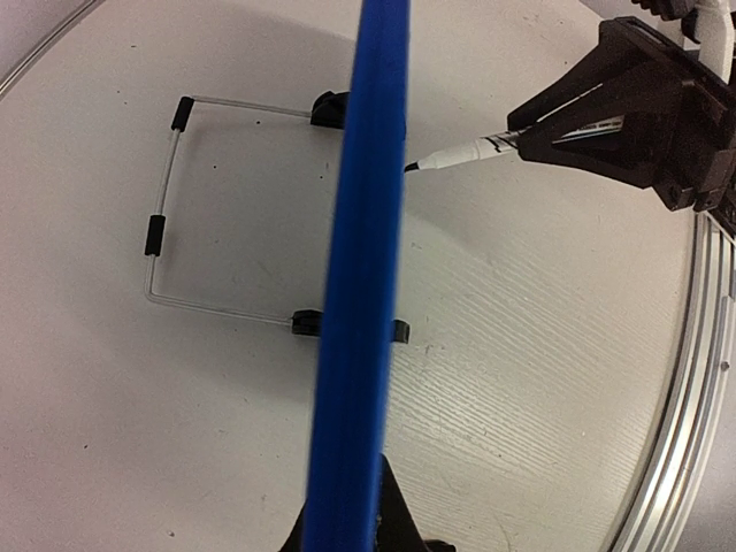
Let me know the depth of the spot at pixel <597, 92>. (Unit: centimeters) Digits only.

13.7

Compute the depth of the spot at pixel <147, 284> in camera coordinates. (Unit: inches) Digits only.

9.3

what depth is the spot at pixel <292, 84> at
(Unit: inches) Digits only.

11.6

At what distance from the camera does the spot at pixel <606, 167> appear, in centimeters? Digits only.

16.1

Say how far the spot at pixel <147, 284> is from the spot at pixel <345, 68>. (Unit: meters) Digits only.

0.236

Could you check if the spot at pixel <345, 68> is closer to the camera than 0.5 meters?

Yep

